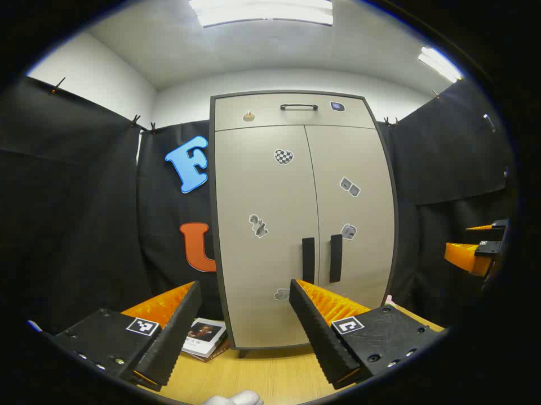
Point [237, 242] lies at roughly 419 mm from the camera.
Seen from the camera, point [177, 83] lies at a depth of 1329 mm.
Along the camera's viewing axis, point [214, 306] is 855 mm out.
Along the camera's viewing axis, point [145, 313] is 70 mm out.
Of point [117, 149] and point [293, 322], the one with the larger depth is point [117, 149].
